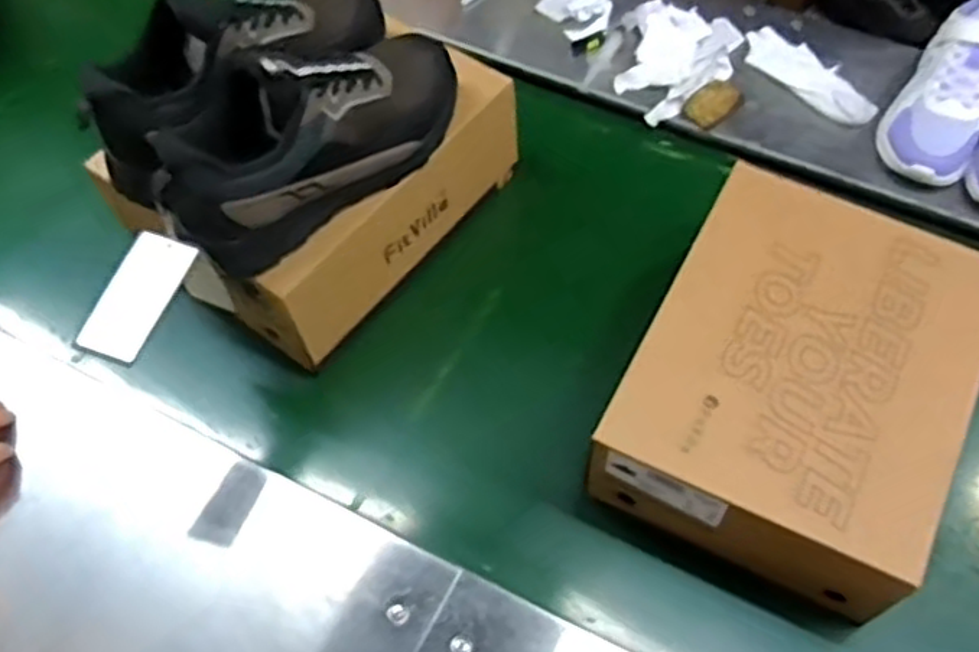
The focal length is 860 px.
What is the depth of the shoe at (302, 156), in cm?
73.4
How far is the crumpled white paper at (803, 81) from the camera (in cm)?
100.1
